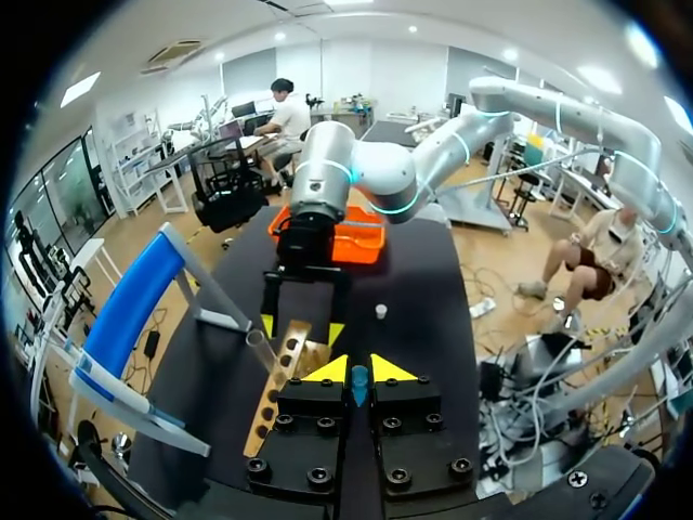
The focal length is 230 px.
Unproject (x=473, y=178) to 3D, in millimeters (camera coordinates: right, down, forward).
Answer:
(1844, -1483, 3127)

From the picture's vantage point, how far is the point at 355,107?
122.89 inches

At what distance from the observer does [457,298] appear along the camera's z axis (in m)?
0.52

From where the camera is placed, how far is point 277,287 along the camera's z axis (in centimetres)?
33.4

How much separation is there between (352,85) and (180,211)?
403.8cm

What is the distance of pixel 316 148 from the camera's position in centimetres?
33.9

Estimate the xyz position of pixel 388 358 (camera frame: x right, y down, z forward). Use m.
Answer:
(0.058, 0.167, 0.419)

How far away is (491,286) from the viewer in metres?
1.56

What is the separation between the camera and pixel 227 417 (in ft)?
1.02

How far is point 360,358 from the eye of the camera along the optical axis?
1.373 feet

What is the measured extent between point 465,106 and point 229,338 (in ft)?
17.69

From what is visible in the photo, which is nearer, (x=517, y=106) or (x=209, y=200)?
(x=517, y=106)

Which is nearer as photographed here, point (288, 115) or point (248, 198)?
point (248, 198)

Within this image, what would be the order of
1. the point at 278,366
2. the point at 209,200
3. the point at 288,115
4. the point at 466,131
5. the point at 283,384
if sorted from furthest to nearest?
the point at 288,115
the point at 209,200
the point at 466,131
the point at 283,384
the point at 278,366

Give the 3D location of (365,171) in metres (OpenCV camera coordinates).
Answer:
(0.012, -0.158, 0.343)

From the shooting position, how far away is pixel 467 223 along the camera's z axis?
2.14 m

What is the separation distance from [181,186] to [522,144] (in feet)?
19.47

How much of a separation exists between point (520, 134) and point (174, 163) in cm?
627.0

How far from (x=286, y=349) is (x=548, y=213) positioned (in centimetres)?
393.4

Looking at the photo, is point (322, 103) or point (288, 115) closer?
point (288, 115)

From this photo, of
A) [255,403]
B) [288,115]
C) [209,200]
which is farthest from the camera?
[288,115]

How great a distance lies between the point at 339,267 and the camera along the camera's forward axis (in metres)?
0.59

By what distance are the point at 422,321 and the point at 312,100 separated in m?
4.61
